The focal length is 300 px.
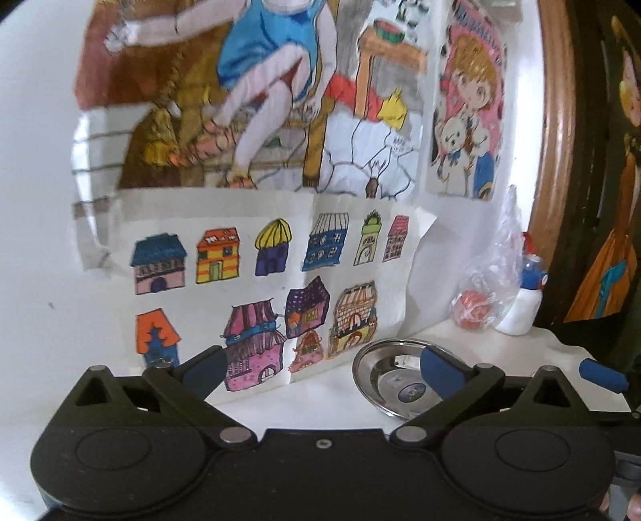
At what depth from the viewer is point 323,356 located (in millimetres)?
367

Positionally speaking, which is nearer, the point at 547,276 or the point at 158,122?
the point at 158,122

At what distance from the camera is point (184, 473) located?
4.4 centimetres

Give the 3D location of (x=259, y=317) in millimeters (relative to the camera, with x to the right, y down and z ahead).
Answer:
(-64, 42, 297)

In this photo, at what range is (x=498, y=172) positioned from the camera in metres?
0.503

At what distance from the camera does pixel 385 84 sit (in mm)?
276

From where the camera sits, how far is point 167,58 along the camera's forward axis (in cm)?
15.2

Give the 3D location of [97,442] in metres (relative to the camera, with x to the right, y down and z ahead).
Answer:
(-0.051, 0.038, 0.045)

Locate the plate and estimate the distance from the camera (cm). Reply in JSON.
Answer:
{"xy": [395, 379], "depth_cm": 36.2}

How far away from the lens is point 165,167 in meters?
0.192

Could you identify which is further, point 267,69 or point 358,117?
point 358,117

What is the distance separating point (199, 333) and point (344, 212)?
7.50 inches

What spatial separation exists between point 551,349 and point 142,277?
25.75 inches

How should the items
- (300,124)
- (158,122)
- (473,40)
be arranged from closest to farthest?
(158,122), (300,124), (473,40)

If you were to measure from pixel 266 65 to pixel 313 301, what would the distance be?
24.4 cm

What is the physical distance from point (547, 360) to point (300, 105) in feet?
1.822

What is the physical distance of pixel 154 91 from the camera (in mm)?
160

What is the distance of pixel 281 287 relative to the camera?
296 mm
